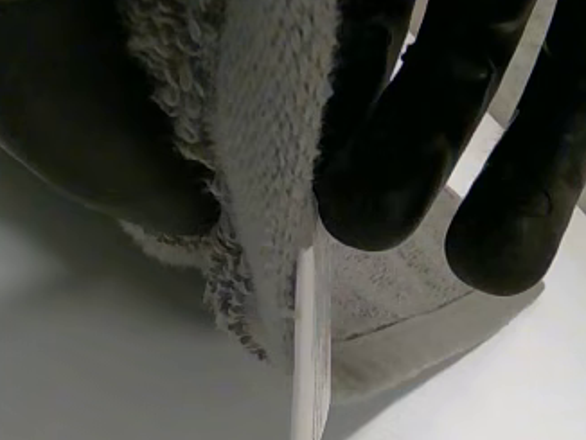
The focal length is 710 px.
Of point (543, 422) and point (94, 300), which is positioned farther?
point (543, 422)

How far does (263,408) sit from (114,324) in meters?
0.048

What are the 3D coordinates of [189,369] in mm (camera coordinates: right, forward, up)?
(-28, 191, -41)

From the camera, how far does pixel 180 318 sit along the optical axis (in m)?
0.202

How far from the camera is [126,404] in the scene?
16.9 centimetres

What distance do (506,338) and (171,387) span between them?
206mm

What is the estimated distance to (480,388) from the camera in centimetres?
28.6

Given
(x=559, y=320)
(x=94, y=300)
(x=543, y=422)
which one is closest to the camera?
(x=94, y=300)

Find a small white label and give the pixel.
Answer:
[308, 385]

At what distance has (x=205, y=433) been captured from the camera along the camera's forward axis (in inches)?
7.00

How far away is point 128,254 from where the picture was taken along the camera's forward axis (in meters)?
0.210

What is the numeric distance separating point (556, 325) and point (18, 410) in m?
0.321

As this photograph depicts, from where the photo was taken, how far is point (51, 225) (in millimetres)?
200

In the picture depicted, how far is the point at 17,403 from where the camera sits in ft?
0.499

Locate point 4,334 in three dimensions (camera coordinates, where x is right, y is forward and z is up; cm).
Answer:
(-6.8, 16.3, -2.7)

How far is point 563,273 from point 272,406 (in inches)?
13.26

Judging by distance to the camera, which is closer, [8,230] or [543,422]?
[8,230]

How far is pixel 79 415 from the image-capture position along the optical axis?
0.159 metres
